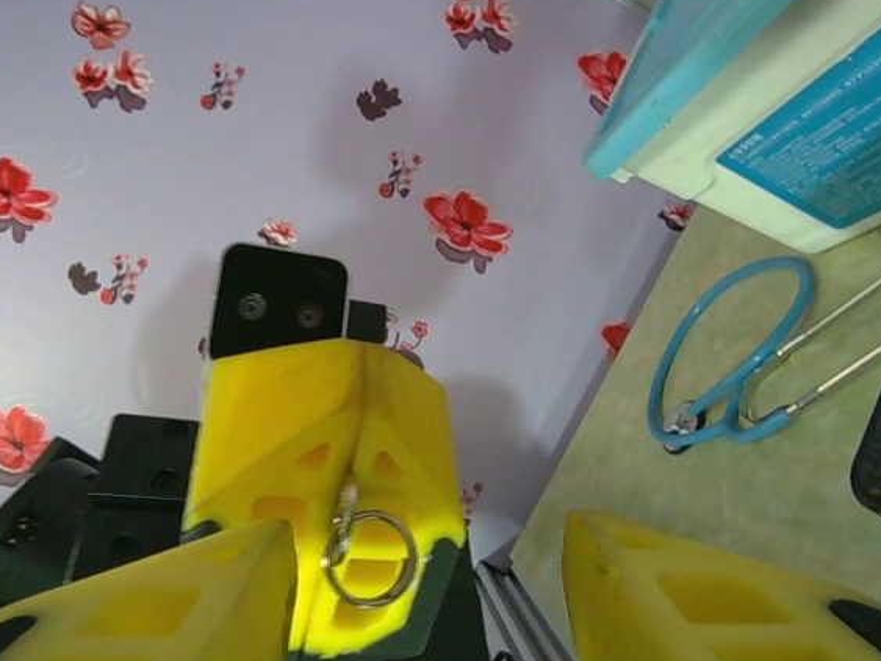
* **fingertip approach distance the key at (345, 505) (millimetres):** 9
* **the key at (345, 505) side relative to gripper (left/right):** left
